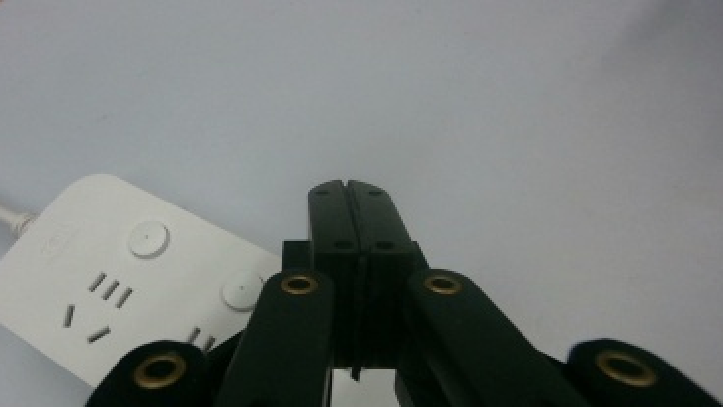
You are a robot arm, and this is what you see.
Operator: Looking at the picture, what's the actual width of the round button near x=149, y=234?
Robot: About 1.5cm.
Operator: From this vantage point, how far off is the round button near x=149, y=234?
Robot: About 15.9cm.
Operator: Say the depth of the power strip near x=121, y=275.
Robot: About 15.4cm.
